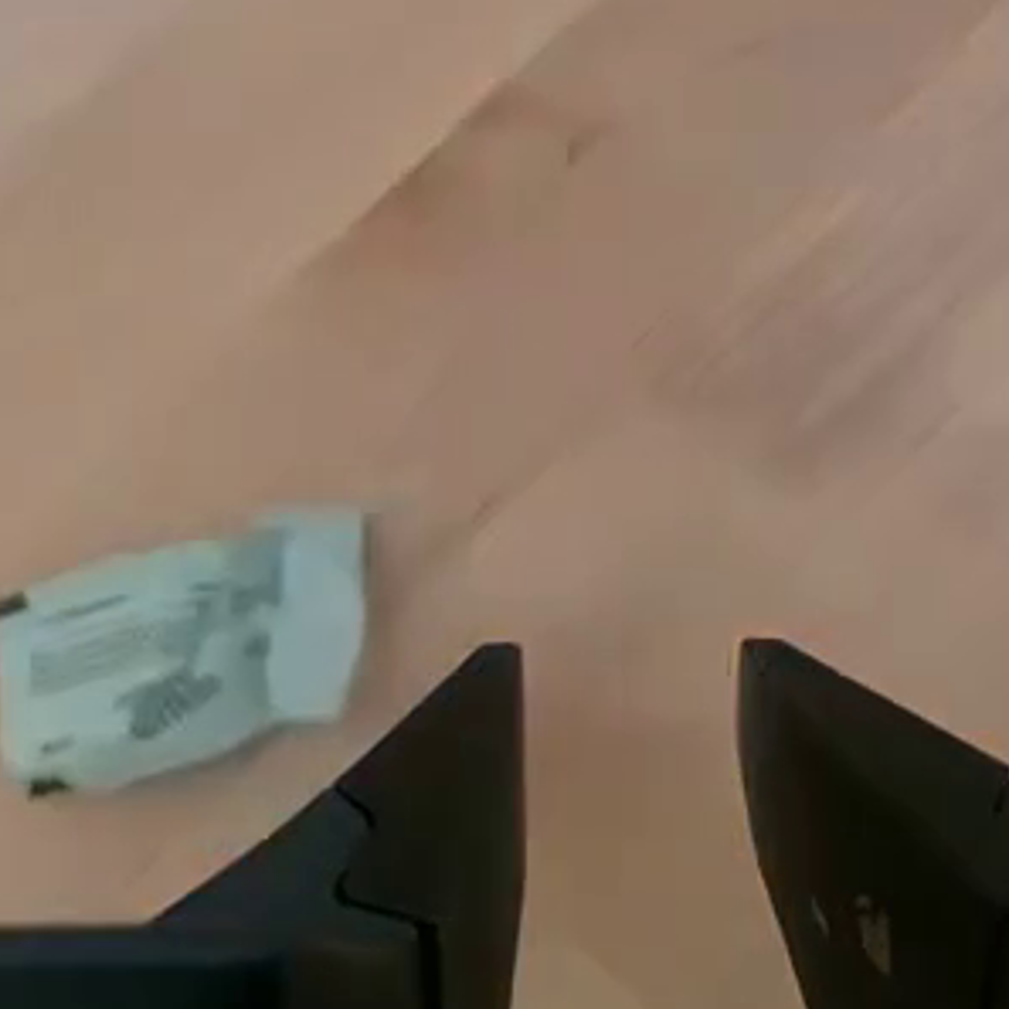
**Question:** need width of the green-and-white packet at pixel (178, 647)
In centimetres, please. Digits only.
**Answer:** 2.9

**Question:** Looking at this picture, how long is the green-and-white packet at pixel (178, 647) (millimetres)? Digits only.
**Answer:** 52

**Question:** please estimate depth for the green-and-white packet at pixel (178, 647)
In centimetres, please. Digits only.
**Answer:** 15.0

